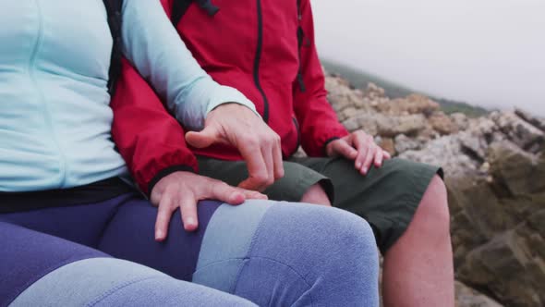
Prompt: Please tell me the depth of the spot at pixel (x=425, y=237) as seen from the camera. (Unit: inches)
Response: Roughly 47.6 in.

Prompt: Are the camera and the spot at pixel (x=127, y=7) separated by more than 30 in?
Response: Yes

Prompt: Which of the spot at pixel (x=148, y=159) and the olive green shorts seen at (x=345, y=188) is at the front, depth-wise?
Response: The spot at pixel (x=148, y=159) is nearer the lens.

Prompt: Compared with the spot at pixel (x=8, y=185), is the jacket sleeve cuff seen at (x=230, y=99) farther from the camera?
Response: Yes

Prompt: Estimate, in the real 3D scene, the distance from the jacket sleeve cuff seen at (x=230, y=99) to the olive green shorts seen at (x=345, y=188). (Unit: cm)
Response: About 38.3 cm apart.

